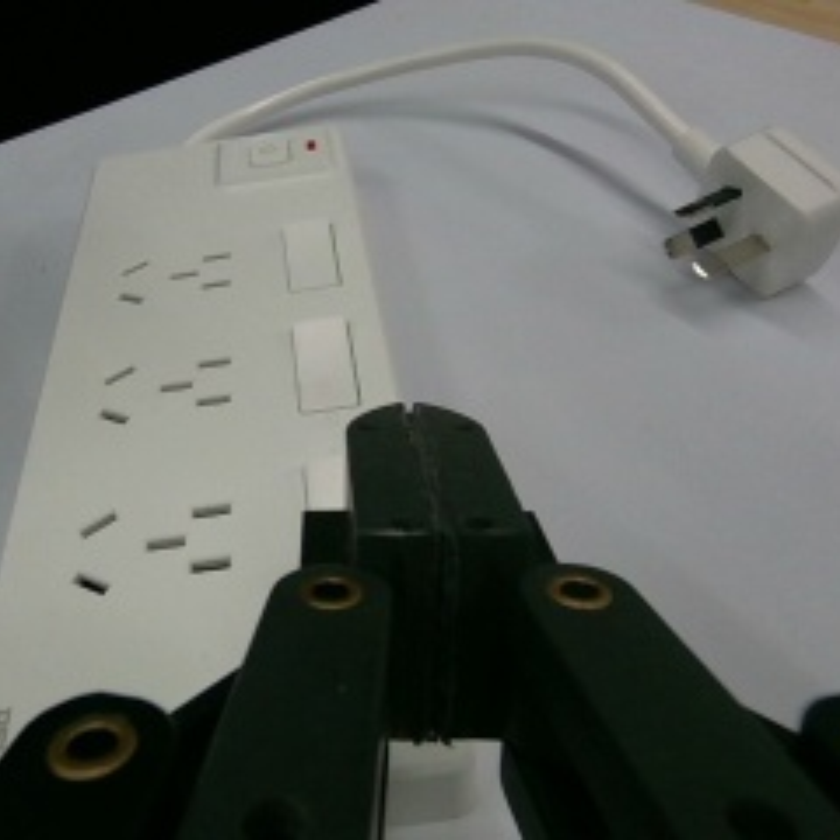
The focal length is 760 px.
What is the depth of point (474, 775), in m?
0.116
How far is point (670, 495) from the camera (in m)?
0.172
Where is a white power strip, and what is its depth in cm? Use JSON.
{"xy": [215, 372], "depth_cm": 18.2}
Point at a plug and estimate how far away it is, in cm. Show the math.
Pixel: (768, 218)
Edges: (702, 177), (824, 258)
Apparent size = sqrt((824 - 702)**2 + (258 - 177)**2) = 146 px
Physical size ~ 3.9 cm
Depth = focal length * physical size / apparent size = 760 * 3.9 / 146 = 20.3 cm
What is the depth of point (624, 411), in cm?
19.0
